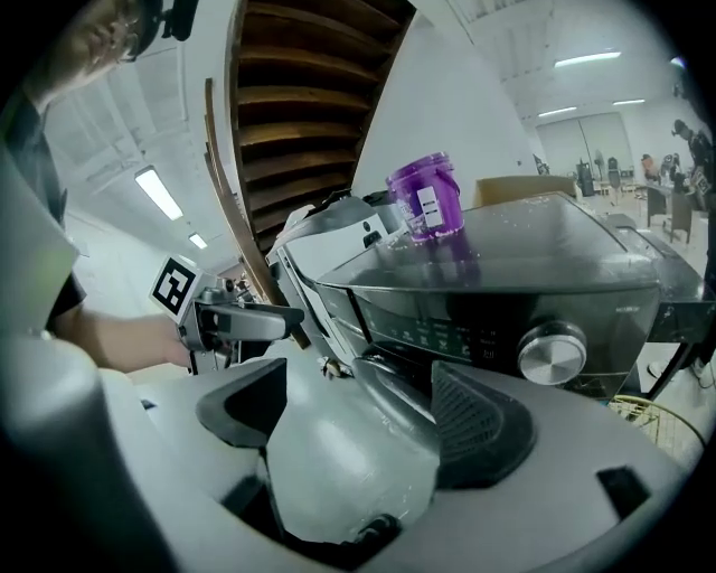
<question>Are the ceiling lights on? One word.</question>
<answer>Yes</answer>
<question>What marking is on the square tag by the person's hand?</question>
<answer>It has a black-and-white blocky marker pattern.</answer>
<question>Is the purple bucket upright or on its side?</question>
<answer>The purple bucket is upright.</answer>
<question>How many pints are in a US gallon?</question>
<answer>There are 8 US pints in a US gallon.</answer>
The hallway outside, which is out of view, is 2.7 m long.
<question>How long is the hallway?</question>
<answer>The hallway is 2.7 m long.</answer>
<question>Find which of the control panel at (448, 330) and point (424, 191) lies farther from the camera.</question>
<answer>Point (424, 191)</answer>
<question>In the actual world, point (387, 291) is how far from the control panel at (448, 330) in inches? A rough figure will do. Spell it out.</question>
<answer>Four inches</answer>
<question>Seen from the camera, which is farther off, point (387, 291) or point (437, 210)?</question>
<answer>Point (437, 210)</answer>
